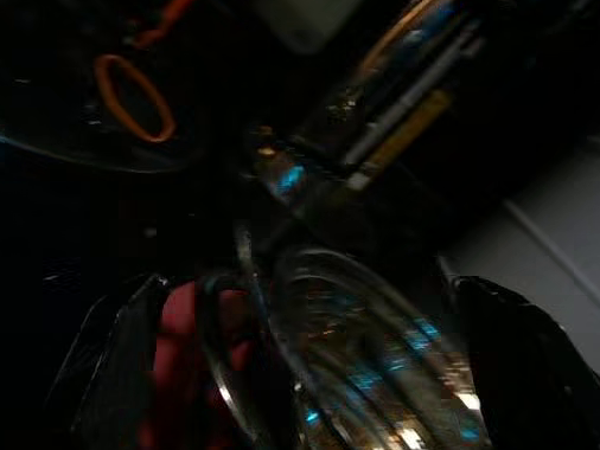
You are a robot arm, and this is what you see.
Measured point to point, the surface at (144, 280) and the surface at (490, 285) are 71 mm apart.
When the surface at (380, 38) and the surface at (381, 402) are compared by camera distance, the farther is the surface at (380, 38).
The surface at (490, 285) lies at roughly 100 mm from the camera.
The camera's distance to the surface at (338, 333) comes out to 195 mm.
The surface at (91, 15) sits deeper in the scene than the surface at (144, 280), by 205 mm.
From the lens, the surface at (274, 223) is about 289 mm away.
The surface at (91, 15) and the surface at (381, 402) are 285 mm apart.
